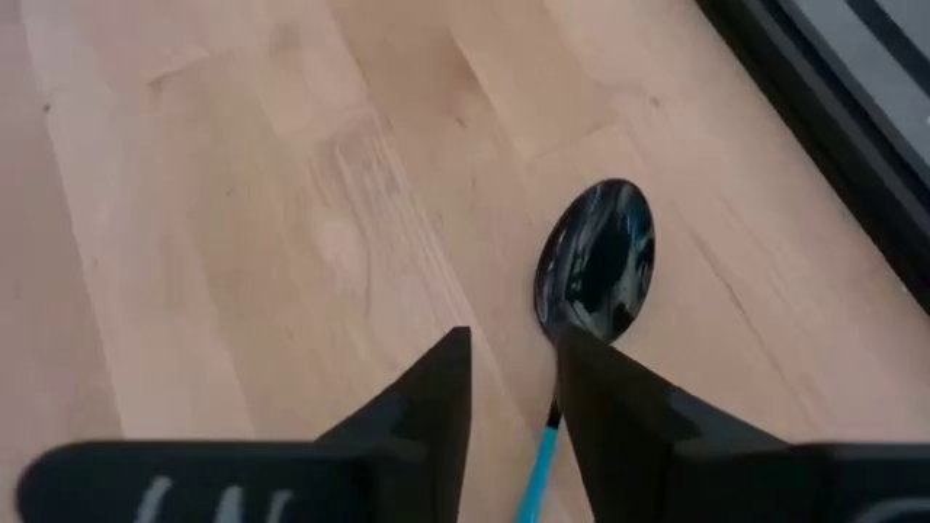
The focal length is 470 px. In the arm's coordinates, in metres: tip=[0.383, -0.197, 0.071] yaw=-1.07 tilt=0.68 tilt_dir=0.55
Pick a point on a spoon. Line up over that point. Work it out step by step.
Spoon: pixel (596, 262)
Spot straight below the gripper: (504, 372)
Error right in the picture ≈ 0.031 m
Error up in the picture ≈ 0.034 m
Picture right, in the arm's axes = (cos(yaw), sin(yaw)) = (cos(-1.07), sin(-1.07)) = (0.480, -0.877)
Picture up, in the arm's axes = (-sin(yaw), cos(yaw)) = (0.877, 0.480)
Move = error right · picture right + error up · picture up = 0.031 · (0.480, -0.877) + 0.034 · (0.877, 0.480) = (0.045, -0.011) m
Goal = tip + move = (0.383, -0.197) + (0.045, -0.011) = (0.428, -0.208) m
Length of the move = √(0.045² + (-0.011)²) = 0.046 m
Lined up before moving (within 0.02 m)? 0.046 ≥ 0.02, so no
